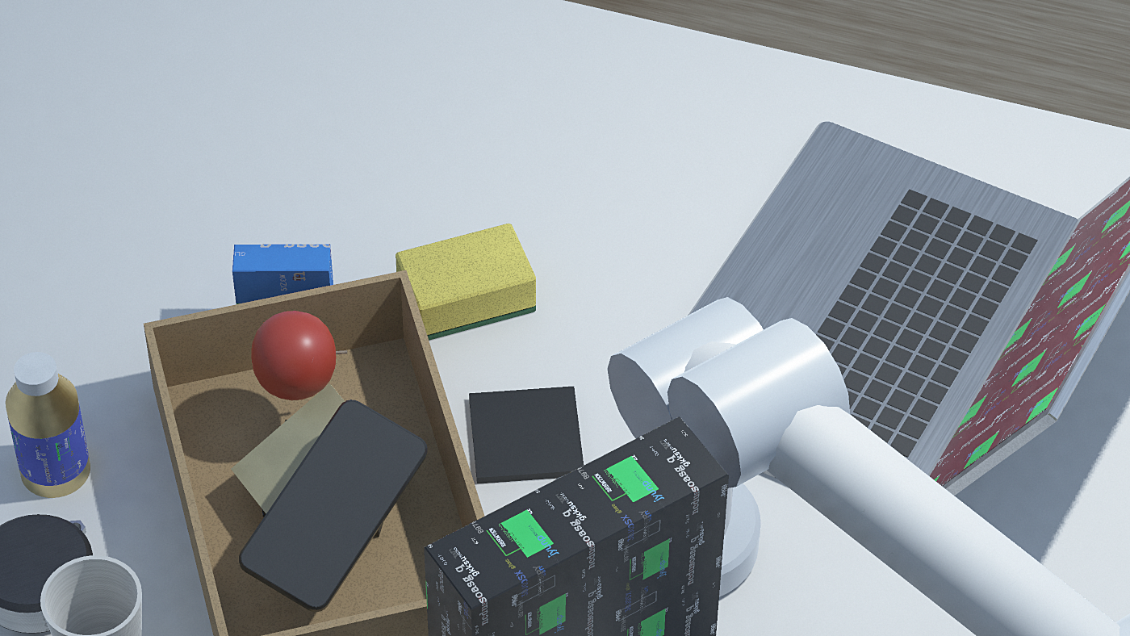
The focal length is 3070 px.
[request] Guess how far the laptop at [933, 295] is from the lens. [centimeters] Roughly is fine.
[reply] 238
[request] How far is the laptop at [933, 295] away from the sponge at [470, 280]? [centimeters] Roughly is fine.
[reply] 36
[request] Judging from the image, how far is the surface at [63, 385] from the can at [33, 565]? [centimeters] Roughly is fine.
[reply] 13
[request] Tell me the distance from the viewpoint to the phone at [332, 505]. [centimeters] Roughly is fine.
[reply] 217
